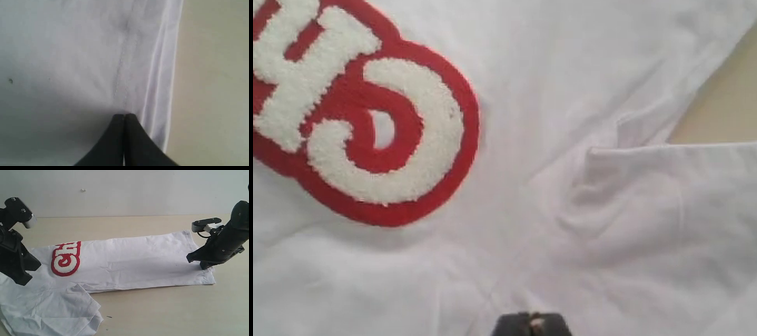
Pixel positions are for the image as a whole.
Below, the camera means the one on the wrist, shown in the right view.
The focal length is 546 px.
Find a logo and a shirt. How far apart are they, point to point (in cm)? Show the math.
Logo: pixel (349, 110), depth ≈ 28.4 cm
Shirt: pixel (704, 256), depth ≈ 25.4 cm
Difference across the image ≈ 18.8 cm
Depth difference = 28.4 - 25.4 = 3.0 cm
Distance = sqrt(difference across the image^2 + depth difference^2) = sqrt(18.8^2 + 3.0^2) = 19.0 cm
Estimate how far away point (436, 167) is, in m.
0.274
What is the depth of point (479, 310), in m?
0.262
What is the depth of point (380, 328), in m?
0.264
